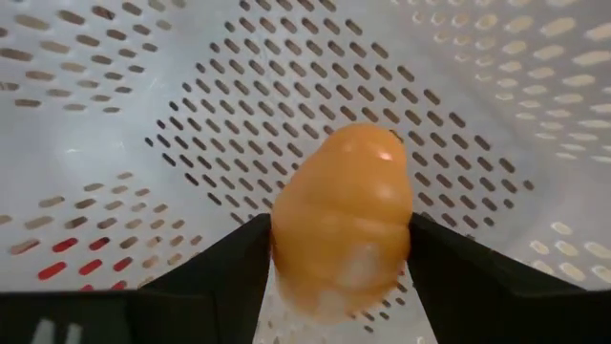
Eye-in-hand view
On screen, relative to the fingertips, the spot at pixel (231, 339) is lower.
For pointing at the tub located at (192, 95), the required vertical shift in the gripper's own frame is up.
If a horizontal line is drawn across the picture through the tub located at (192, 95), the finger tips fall below it.
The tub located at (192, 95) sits 9.0 centimeters from the gripper's fingertips.
